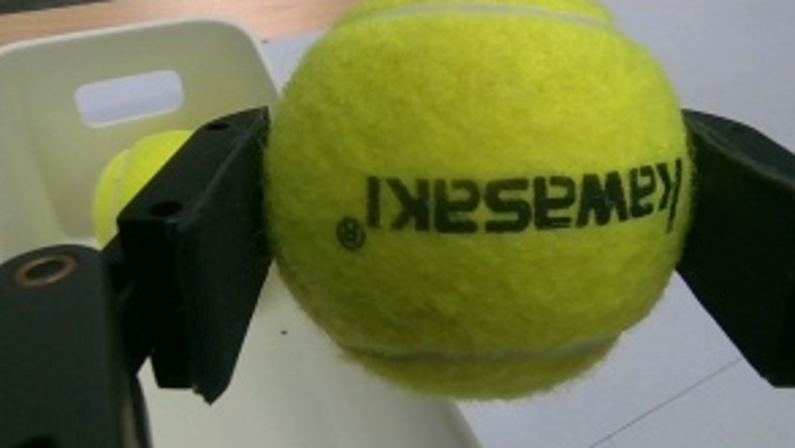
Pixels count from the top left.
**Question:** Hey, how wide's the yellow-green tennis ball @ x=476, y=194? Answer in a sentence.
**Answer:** I'd say 0.053 m.

